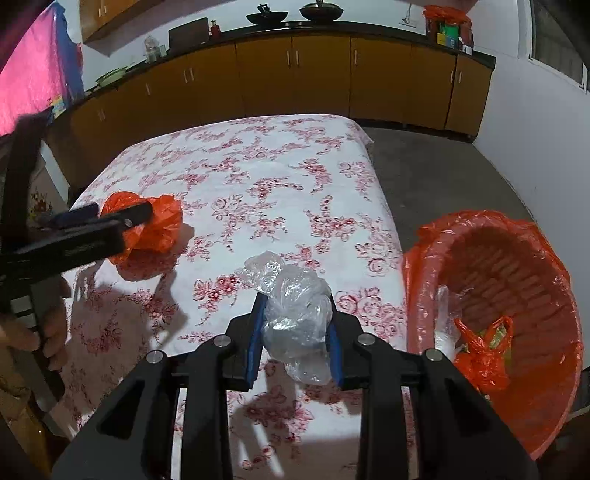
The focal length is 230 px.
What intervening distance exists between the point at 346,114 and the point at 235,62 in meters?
0.867

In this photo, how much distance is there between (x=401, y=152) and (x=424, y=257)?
135.0cm

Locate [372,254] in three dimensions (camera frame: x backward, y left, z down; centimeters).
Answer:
(-17.8, -6.3, 1.2)

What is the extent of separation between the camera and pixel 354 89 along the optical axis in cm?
126.9

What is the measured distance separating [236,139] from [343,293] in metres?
0.305

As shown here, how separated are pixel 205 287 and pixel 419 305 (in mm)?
162

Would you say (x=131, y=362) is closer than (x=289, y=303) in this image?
No

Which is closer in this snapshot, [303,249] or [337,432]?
[337,432]

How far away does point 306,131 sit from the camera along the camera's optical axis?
0.339 m

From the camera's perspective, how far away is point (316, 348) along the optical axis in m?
0.093

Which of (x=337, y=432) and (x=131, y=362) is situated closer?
(x=337, y=432)

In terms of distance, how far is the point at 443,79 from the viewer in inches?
41.32

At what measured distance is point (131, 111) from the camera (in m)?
1.343

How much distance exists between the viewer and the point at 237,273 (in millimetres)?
175

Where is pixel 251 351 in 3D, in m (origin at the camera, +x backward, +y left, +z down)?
(-0.075, 0.016, 0.041)

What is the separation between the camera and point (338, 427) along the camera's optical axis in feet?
0.321

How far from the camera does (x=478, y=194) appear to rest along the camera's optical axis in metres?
0.977

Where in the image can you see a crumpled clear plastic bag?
(295, 295)

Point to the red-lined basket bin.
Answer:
(553, 425)
